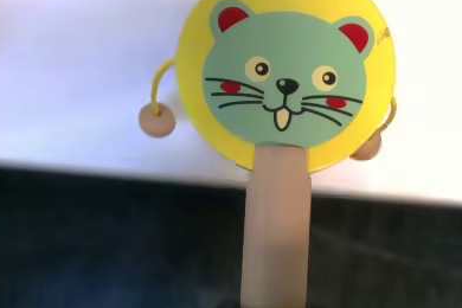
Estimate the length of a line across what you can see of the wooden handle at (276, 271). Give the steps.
Real size: about 1.5 cm
Edges: (242, 270), (307, 273)
Size in pixels = sqrt((307 - 242)^2 + (273 - 270)^2) = 65 px
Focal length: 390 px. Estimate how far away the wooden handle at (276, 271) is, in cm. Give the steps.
Depth = focal length * real size / size in pixels = 390 * 1.5 / 65 = 9.0 cm
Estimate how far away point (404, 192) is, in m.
0.173
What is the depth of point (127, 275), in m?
0.226
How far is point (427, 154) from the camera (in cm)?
17.8
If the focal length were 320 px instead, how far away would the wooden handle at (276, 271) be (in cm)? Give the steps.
Depth = focal length * real size / size in pixels = 320 * 1.5 / 65 = 7.4 cm
